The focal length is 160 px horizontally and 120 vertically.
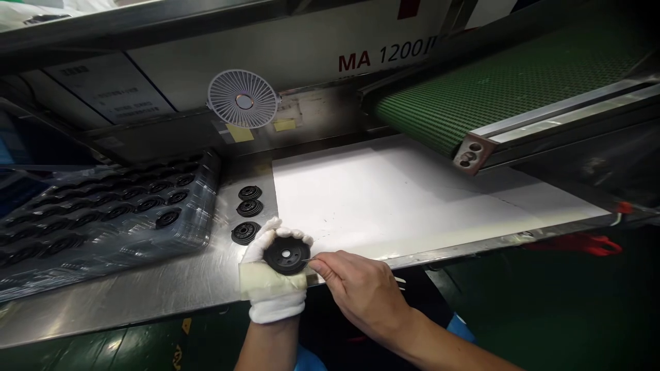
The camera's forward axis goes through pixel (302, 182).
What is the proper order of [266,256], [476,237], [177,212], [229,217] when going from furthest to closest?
[229,217] → [177,212] → [476,237] → [266,256]

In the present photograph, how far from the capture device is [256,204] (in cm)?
40.2

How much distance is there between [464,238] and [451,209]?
74mm

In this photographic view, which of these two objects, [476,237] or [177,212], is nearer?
[476,237]

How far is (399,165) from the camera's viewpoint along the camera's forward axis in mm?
449

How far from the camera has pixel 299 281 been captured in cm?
20.3

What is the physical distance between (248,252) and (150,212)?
32.5cm

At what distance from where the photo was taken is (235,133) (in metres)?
0.557

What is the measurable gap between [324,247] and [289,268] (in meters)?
0.100

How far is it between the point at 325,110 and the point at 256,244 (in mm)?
583

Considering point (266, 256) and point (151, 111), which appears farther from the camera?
point (151, 111)

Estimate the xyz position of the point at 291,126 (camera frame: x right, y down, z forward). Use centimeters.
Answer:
(-3.9, -26.3, 56.9)

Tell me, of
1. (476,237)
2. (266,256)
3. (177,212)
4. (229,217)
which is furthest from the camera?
(229,217)

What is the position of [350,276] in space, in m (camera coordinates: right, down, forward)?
(0.053, 0.136, 0.177)

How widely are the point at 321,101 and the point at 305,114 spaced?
6.9cm

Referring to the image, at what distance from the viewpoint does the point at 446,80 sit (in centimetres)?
30.8

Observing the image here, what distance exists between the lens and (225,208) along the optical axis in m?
0.491

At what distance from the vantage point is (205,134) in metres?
0.571

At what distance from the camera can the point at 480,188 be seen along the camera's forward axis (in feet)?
1.150

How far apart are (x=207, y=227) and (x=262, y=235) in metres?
0.223

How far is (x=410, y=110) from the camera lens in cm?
29.8

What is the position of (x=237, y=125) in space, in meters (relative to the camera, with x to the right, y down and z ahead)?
(-0.162, -0.191, 0.405)

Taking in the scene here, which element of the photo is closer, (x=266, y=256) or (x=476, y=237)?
(x=266, y=256)
